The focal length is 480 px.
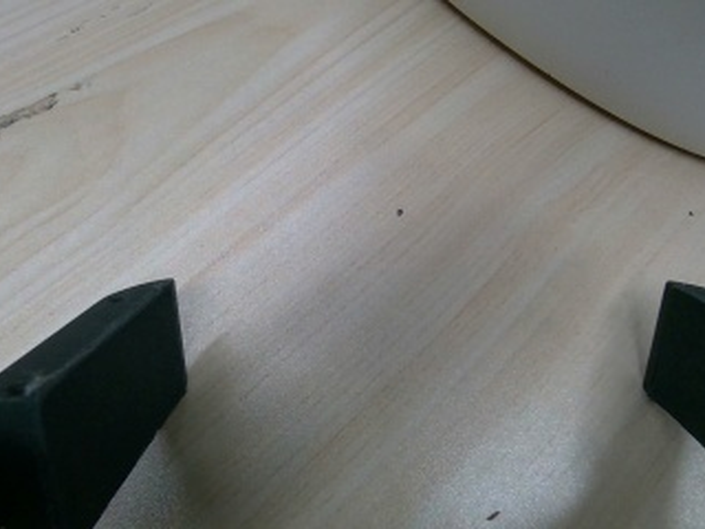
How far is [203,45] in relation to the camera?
145 mm

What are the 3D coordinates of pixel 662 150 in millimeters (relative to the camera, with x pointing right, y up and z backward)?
(82, 30, -123)

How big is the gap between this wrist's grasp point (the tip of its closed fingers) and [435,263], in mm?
9

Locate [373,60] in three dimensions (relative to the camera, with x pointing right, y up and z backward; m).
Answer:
(0.006, 0.060, -0.141)

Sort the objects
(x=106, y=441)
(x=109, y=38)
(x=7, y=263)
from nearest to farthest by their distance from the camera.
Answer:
(x=106, y=441)
(x=7, y=263)
(x=109, y=38)

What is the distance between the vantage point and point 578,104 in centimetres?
13.1

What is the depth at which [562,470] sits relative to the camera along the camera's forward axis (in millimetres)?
90

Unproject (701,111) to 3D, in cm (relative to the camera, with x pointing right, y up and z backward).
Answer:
(8.2, 3.6, -10.9)

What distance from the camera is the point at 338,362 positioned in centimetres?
10.1

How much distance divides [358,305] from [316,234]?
2.1cm

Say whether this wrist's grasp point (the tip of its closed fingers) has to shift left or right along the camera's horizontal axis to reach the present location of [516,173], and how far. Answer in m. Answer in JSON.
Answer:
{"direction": "right", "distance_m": 0.028}

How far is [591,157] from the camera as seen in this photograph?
12.3 cm

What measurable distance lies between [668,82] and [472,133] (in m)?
0.047

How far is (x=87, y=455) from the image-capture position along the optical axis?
0.062 meters

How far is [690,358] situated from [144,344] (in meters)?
0.088

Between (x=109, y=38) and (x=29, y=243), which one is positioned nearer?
(x=29, y=243)

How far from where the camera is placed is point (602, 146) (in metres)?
0.124

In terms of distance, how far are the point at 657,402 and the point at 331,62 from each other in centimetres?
12.0

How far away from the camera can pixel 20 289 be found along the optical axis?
111mm

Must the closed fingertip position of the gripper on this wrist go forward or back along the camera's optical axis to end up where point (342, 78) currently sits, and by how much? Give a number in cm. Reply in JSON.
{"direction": "forward", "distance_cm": 2.5}

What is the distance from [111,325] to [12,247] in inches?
2.71

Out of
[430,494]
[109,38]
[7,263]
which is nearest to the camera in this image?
[430,494]

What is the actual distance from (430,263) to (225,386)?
52 millimetres

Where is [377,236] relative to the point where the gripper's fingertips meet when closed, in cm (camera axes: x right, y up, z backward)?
(-0.8, 1.4, -0.1)

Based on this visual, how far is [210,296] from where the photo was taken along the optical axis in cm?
10.9

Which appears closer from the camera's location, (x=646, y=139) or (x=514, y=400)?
(x=514, y=400)

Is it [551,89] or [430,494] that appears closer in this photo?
[430,494]
